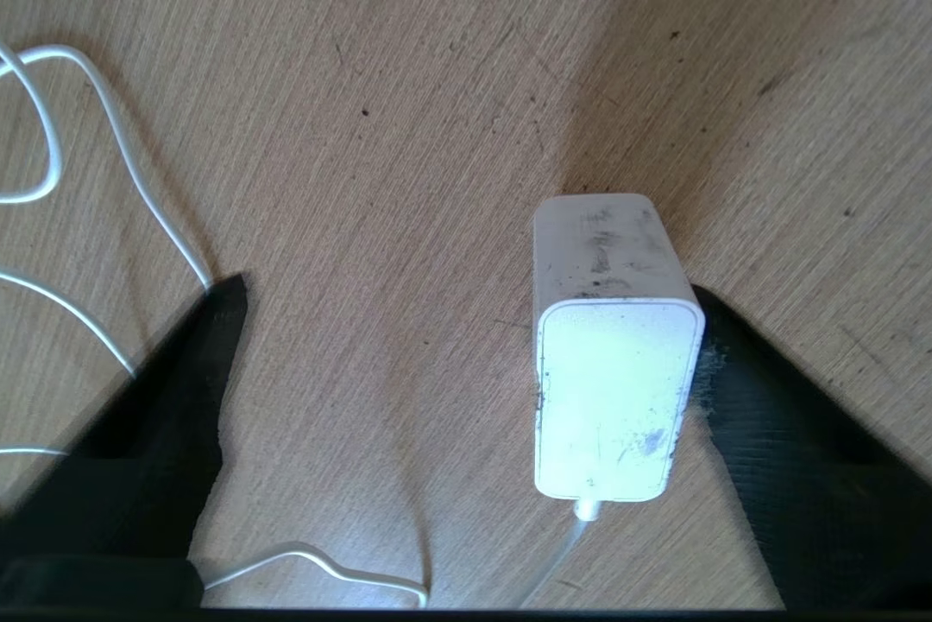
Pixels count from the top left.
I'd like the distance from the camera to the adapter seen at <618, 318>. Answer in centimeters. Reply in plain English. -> The distance from the camera to the adapter seen at <618, 318> is 10.0cm.
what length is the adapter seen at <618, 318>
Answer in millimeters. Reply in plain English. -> The object referred to as the adapter seen at <618, 318> is roughly 70mm long.
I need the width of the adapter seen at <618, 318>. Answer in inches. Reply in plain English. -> The width across the adapter seen at <618, 318> works out to 1.1in.
